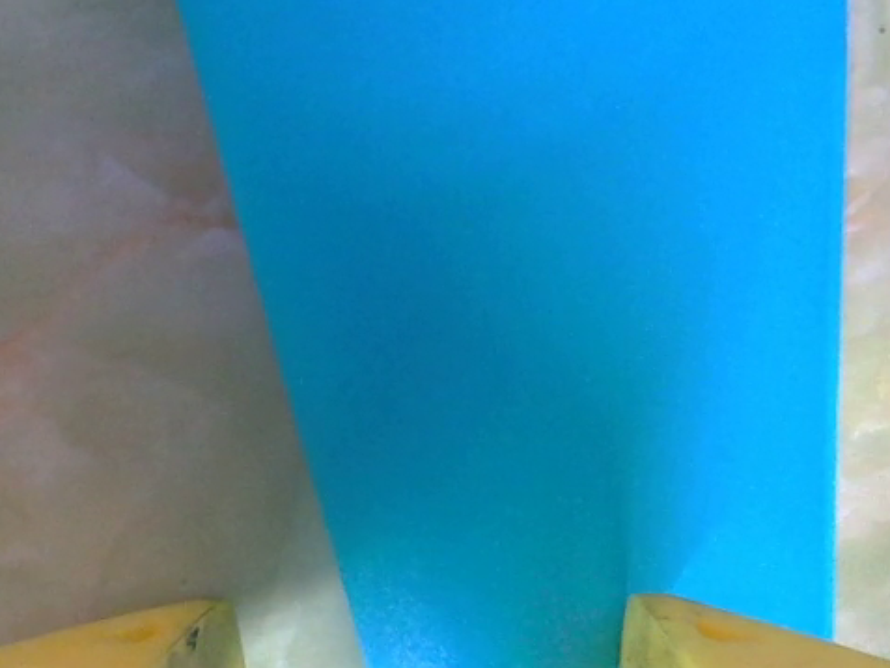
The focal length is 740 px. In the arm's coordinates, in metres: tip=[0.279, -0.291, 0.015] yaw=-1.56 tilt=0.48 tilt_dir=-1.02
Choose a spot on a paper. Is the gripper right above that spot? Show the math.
Paper: at (562, 280)
Spot straight below the gripper: (416, 575)
Error right in the image ≈ 0.018 m
Error up in the image ≈ 0.039 m
Image right, in the arm's axes = (cos(yaw), sin(yaw)) = (cos(-1.56), sin(-1.56)) = (0.011, -1.000)
Image up, in the arm's axes = (-sin(yaw), cos(yaw)) = (1.000, 0.011)
Move = error right * image right + error up * image up = 0.018 * (0.011, -1.000) + 0.039 * (1.000, 0.011) = (0.039, -0.018) m
Goal = tip + move = (0.279, -0.291) + (0.039, -0.018) = (0.318, -0.309) m
Distance to move = sqrt(0.039^2 + (-0.018)^2) = 0.043 m
Lined up (within 0.02 m)? 0.043 >= 0.02, so no
